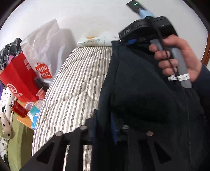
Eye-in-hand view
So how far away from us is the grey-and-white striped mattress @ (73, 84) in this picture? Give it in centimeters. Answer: 17.9 centimeters, roughly.
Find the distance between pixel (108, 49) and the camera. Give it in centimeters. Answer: The camera is 29.1 centimeters from pixel (108, 49).
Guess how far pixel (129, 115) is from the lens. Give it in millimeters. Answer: 126 millimeters.
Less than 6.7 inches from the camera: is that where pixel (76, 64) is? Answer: No
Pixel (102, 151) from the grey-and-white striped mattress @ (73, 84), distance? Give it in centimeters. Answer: approx 15.0 centimeters
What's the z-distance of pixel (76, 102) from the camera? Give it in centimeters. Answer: Estimated at 14.9 centimeters.
